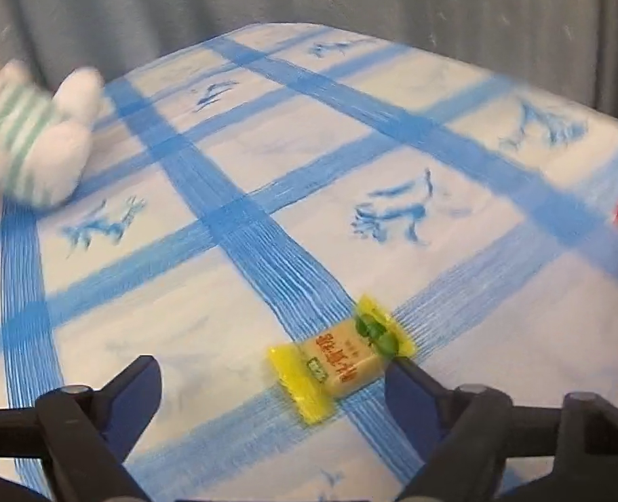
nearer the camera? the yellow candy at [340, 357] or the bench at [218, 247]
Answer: The yellow candy.
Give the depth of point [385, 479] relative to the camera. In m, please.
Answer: About 0.140 metres.
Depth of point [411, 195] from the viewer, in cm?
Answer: About 23.7 centimetres.
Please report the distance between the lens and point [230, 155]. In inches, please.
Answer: About 11.8 inches.
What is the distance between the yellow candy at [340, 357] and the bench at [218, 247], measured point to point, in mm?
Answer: About 93 millimetres.
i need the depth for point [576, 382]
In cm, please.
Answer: About 14.9 centimetres.
